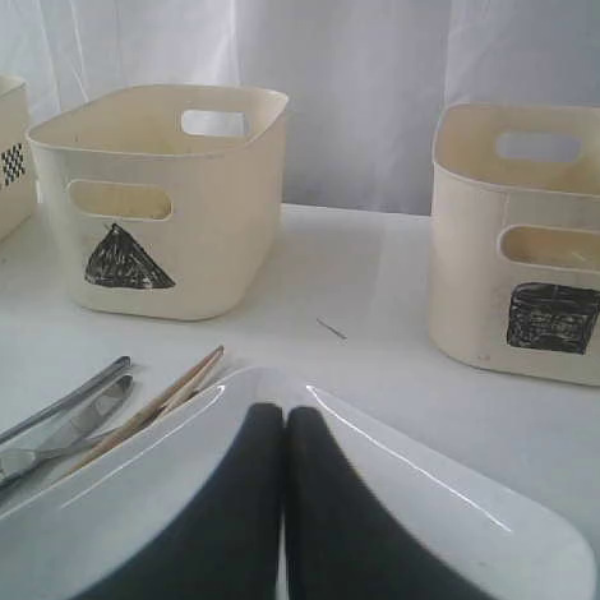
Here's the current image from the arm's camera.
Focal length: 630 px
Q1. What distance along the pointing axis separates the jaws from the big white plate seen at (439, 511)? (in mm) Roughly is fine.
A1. 174mm.

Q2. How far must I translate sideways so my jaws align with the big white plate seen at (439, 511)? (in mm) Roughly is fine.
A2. 86mm right.

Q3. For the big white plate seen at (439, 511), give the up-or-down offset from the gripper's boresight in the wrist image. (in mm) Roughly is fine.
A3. 159mm down.

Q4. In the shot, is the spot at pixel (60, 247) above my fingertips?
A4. Yes.

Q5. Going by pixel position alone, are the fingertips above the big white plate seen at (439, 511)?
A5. Yes.

